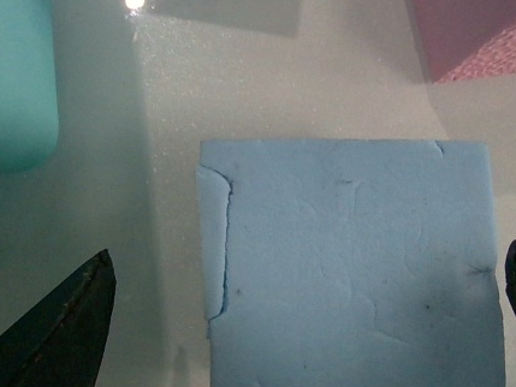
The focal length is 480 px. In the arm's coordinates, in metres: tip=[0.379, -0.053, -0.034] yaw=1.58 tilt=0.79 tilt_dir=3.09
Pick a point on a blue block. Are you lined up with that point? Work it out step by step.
Blue block: at (354, 315)
Where the gripper would land if lowered straight down: (295, 246)
Error right in the picture ≈ 0.009 m
Error up in the picture ≈ -0.012 m
Picture right, in the arm's axes = (cos(yaw), sin(yaw)) = (cos(1.58), sin(1.58)) = (-0.009, 1.000)
Picture up, in the arm's axes = (-sin(yaw), cos(yaw)) = (-1.000, -0.009)
Move = error right * picture right + error up * picture up = 0.009 * (-0.009, 1.000) + (-0.012) * (-1.000, -0.009) = (0.012, 0.009) m
New position = tip + move = (0.379, -0.053) + (0.012, 0.009) = (0.391, -0.044) m
Distance to move = sqrt(0.012^2 + 0.009^2) = 0.015 m
Lined up (within 0.02 m)? 0.015 < 0.02, so yes
